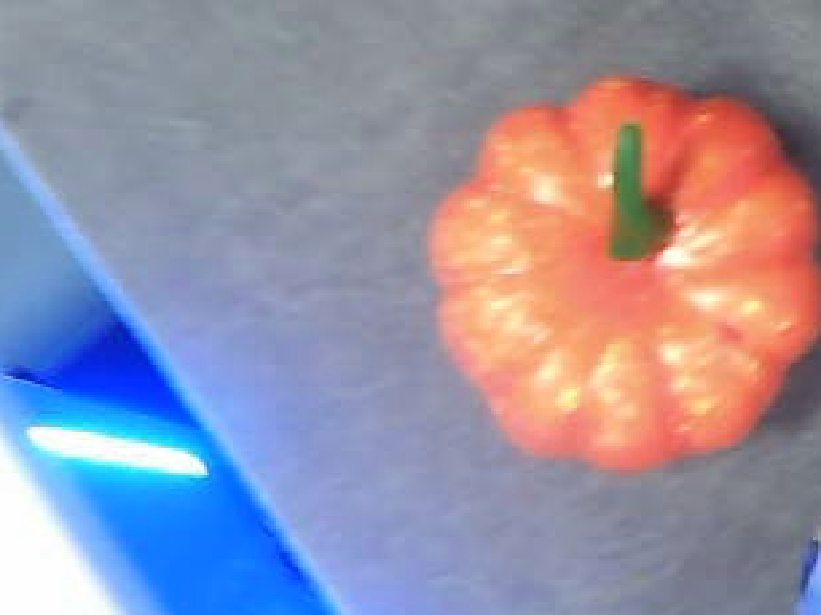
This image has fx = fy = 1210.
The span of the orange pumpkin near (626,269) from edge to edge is 2.9 in.
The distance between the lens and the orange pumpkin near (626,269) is 9.5 in.
